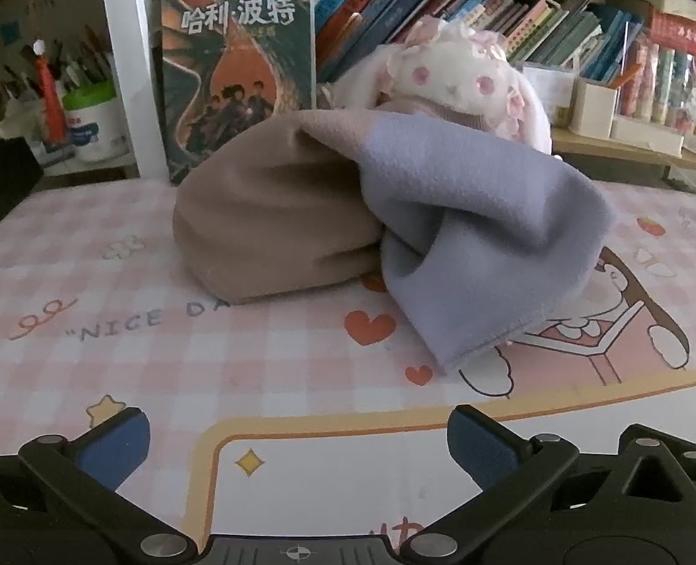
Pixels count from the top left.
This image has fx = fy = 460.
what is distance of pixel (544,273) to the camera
About 27.3 centimetres.
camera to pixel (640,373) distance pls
Maybe 26.7 centimetres.
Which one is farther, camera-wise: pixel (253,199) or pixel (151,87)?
Pixel (151,87) is more distant.
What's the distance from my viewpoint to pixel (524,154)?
It's 28.6 centimetres away.
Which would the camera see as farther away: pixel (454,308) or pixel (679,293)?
Pixel (679,293), it's more distant.
